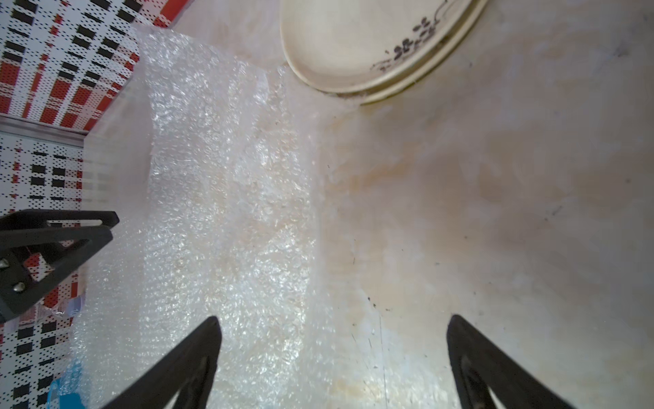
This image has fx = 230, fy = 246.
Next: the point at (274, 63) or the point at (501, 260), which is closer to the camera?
The point at (501, 260), I think.
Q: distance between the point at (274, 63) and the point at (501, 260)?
I get 25.4 cm.
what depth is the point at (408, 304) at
Around 15.3 cm.
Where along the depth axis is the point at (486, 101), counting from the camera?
Around 14.1 cm.
